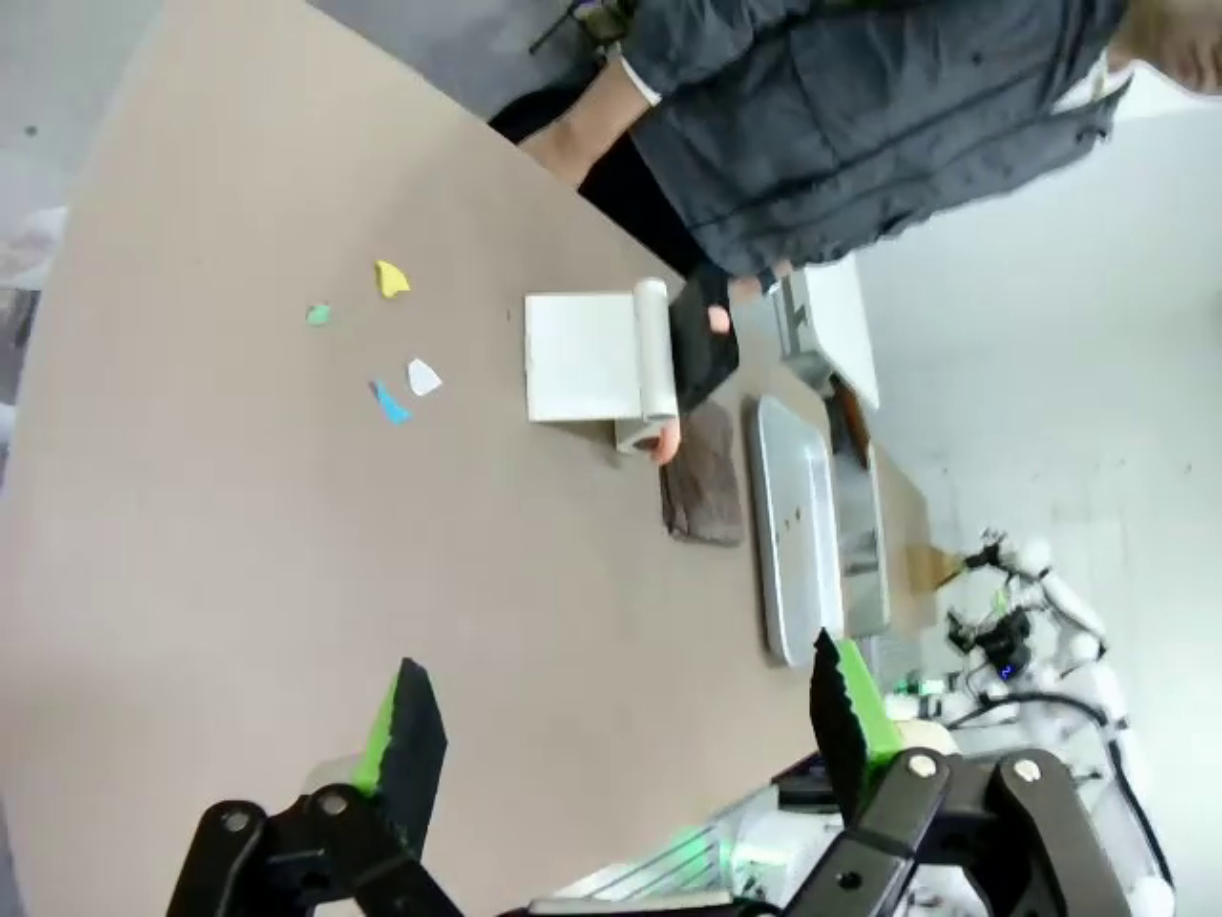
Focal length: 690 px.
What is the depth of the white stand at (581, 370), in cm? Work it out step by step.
Real size ≈ 10.8 cm
Edges: (528, 375), (671, 362)
Apparent size = sqrt((671 - 528)^2 + (375 - 362)^2) = 144 px
Distance from the camera = focal length * real size / apparent size = 690 * 10.8 / 144 = 51.8 cm
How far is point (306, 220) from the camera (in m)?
0.354
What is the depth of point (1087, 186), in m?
2.421
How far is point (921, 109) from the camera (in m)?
0.618
